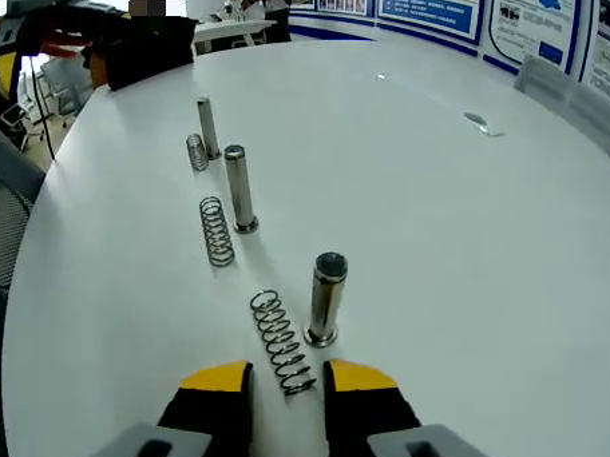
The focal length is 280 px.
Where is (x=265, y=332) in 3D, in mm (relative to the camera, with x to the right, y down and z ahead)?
(-19, 51, 132)

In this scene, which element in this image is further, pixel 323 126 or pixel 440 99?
pixel 440 99

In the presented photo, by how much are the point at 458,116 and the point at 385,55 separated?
0.449m

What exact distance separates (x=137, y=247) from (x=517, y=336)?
0.826 feet

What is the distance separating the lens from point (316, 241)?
17.7cm

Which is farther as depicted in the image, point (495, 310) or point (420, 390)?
point (495, 310)

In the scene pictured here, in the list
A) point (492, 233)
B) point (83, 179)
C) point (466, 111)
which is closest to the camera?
point (492, 233)

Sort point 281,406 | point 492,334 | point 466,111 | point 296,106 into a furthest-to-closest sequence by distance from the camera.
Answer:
point 466,111
point 296,106
point 492,334
point 281,406

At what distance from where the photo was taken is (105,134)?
0.311 m

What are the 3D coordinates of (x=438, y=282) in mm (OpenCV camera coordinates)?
(81, 32, 155)

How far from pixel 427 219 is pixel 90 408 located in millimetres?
244

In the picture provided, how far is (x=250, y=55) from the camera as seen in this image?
0.619 meters

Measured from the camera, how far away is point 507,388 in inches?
4.12

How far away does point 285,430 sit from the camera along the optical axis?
0.099 m

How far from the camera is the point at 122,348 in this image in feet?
0.388

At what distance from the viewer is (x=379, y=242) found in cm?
17.7

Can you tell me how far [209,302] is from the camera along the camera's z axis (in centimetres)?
14.3

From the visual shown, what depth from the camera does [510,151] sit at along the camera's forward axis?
0.962 ft

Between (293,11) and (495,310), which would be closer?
(495,310)

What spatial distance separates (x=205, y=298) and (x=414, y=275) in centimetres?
12.1

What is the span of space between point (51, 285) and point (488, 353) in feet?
0.937

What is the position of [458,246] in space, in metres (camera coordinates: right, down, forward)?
(0.107, 0.012, 0.176)

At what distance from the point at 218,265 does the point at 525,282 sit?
20.8cm
